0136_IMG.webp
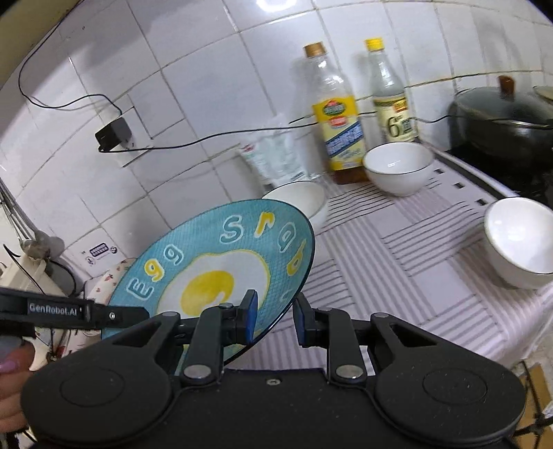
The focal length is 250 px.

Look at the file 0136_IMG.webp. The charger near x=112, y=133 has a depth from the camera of 0.336 m.
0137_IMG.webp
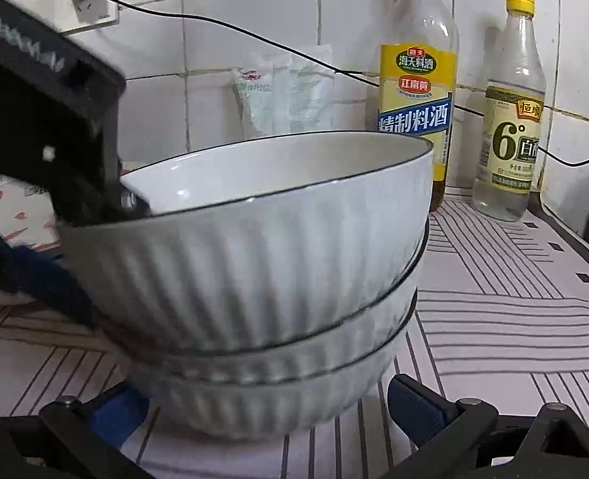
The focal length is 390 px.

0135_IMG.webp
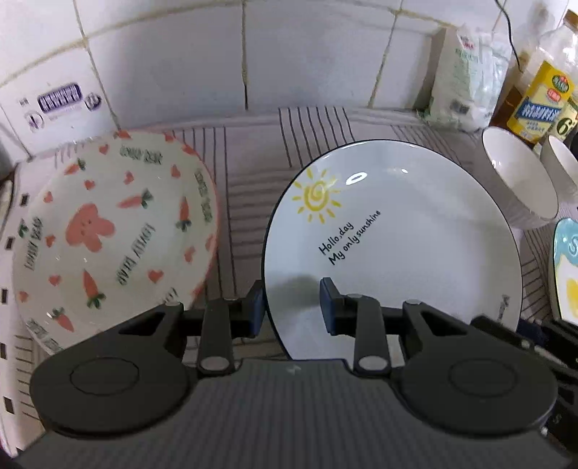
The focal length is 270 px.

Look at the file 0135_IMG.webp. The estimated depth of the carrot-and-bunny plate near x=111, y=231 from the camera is 0.188 m.
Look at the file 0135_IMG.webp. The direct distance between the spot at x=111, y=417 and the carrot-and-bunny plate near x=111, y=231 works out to 0.192 m.
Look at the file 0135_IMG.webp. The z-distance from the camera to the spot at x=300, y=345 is 0.130 m.
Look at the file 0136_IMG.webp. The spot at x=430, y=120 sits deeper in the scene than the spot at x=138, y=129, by 0.072 m.
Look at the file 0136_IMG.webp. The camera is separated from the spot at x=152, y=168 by 0.459 m.
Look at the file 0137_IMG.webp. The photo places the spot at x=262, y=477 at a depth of 0.129 m.
